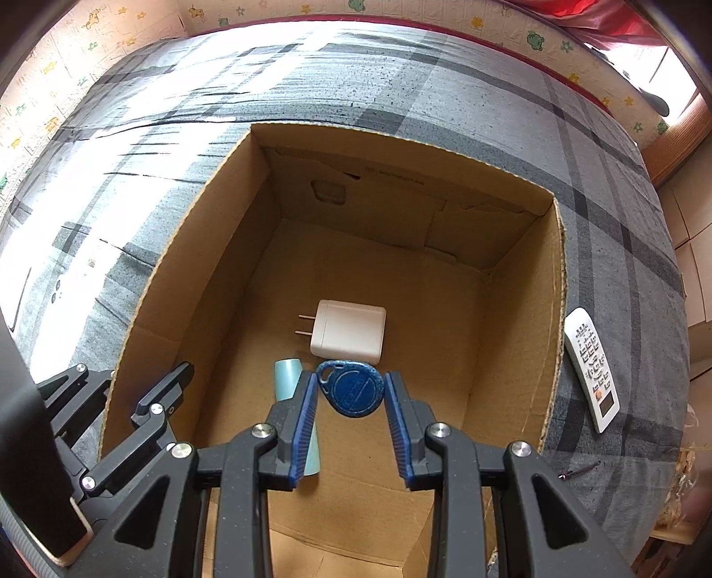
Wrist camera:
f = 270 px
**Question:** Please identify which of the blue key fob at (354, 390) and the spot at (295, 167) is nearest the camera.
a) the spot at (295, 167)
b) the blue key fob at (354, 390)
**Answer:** b)

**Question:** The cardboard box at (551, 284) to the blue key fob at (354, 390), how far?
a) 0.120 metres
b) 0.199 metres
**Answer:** a)

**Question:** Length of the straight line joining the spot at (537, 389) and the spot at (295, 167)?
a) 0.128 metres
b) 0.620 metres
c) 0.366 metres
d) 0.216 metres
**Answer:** d)

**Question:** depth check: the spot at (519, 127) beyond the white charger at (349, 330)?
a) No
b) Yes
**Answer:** b)

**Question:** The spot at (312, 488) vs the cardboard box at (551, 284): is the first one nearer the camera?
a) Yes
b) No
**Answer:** b)

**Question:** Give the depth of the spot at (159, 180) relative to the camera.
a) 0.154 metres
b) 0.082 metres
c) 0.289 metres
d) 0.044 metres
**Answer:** c)

